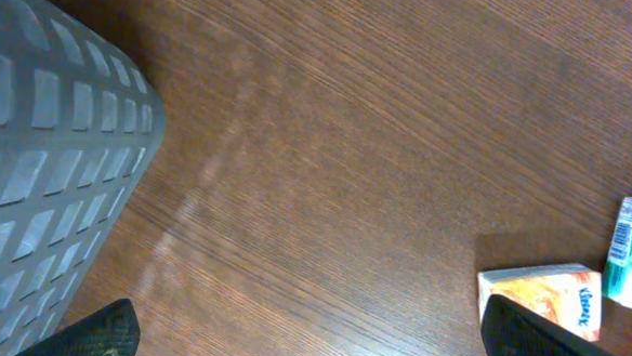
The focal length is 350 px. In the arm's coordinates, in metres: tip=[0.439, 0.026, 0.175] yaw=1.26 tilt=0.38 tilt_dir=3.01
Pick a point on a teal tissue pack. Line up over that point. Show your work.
Teal tissue pack: at (630, 277)
Going straight down, the gripper lands at: (327, 215)
Offset right in the image ≈ 0.211 m
Offset up in the image ≈ -0.034 m
Image right, in the arm's axes = (cos(yaw), sin(yaw)) = (cos(1.26), sin(1.26)) = (0.306, 0.952)
Image up, in the arm's axes = (-sin(yaw), cos(yaw)) = (-0.952, 0.306)
Move = offset right × image right + offset up × image up = 0.211 × (0.306, 0.952) + (-0.034) × (-0.952, 0.306) = (0.097, 0.190) m
Target = tip + move = (0.439, 0.026) + (0.097, 0.190) = (0.536, 0.216) m
Length of the move = √(0.097² + 0.190²) = 0.213 m
Lined up before moving (within 0.02 m)? 0.213 ≥ 0.02, so no
